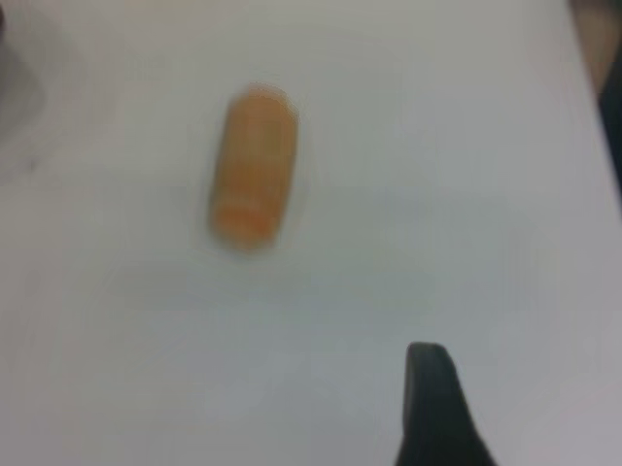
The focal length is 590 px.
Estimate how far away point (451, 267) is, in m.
0.489
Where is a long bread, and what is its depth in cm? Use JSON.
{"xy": [252, 165], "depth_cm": 47.0}
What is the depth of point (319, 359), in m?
0.445
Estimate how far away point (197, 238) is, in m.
0.488
